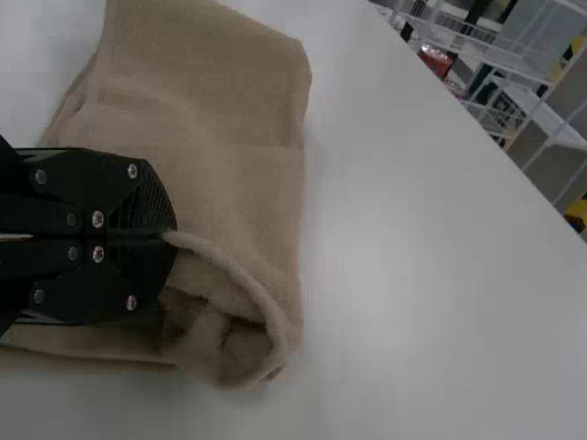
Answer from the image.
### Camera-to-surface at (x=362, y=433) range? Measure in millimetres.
231

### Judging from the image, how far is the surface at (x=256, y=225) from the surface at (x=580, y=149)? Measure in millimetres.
2125

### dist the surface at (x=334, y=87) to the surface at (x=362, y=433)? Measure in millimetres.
430

